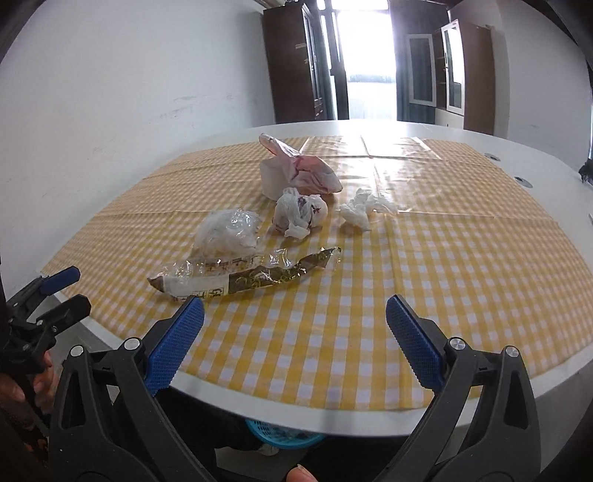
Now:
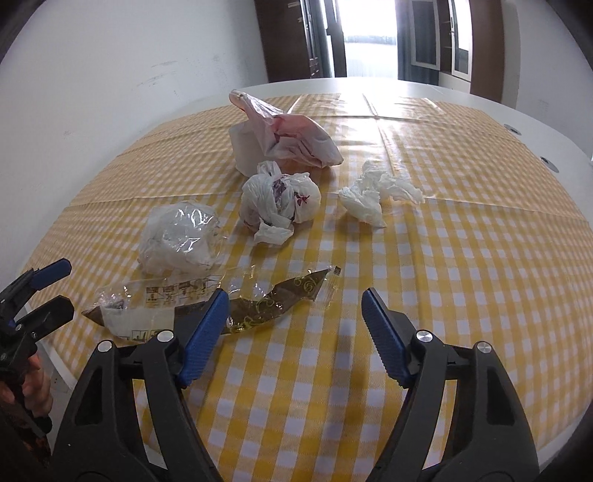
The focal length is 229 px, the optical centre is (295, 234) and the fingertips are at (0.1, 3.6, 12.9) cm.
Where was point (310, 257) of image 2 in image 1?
[322, 245]
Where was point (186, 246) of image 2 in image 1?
[241, 234]
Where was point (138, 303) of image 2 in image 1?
[198, 273]
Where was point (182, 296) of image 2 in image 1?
[234, 267]
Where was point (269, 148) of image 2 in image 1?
[291, 179]
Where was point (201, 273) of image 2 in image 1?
[248, 253]
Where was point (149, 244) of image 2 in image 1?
[209, 233]
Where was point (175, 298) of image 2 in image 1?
[229, 269]
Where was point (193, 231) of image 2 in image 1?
[246, 225]
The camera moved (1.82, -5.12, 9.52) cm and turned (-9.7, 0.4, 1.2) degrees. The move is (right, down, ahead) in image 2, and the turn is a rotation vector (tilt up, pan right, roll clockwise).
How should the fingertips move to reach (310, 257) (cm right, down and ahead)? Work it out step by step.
Match in image 1: (322, 245)
Lens distortion: small
Corrected for the turn = (322, 245) rotated by (9.7, -0.4, -1.2) degrees = (320, 206)
Disparity in y = 206 − 257 = -51 px
Pixels from centre = 206 − 234 = -28 px
Depth = (focal length × move down − pixels from centre × move ahead) / disparity = (229 × (-5.12) − (-28) × 9.52) / (-51) = (-1172.48 − (-266.56)) / (-51) = -905.92 / (-51) = 17.8 cm
Right of the camera = (x − centre x) × depth / focal length = (310 − 295) × 17.8 / 229 = 1.2 cm
Down from the camera = (y − centre y) × depth / focal length = (257 − 234) × 17.8 / 229 = 1.8 cm
Offset = (right, down, depth) − fingertips = (1.2, 1.8, 17.8) − (0.1, 3.6, 12.9) = (1.1, -1.8, 4.9) cm
Would the fingertips close on that exact spot? no
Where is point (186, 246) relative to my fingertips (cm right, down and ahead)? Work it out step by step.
Match in image 1: (241, 234)
Lens distortion: too large to triangulate
Depth ≈ 16.2 cm
Right of the camera ≈ -8.4 cm
Down from the camera ≈ 0.9 cm
Offset = (right, down, depth) − fingertips = (-8.4, 0.9, 16.2) − (0.1, 3.6, 12.9) = (-8.5, -2.7, 3.3) cm
Would the fingertips close on that exact spot? no
